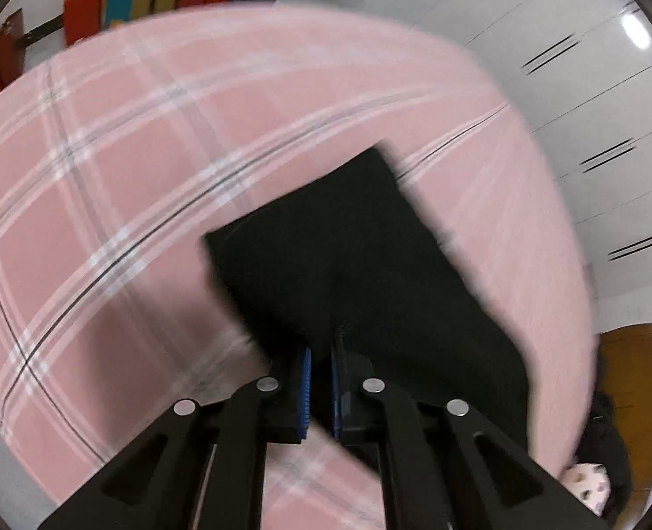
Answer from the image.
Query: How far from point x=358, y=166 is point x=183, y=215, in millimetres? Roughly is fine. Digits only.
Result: 122
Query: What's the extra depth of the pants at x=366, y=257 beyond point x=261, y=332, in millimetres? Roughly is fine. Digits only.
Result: 37
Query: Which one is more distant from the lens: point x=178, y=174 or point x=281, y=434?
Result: point x=178, y=174
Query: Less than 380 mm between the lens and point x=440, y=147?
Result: Yes
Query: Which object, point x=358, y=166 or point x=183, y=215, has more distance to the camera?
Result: point x=358, y=166
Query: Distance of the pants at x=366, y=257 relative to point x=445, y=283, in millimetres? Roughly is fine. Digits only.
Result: 76
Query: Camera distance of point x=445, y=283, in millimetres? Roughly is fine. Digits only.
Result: 195
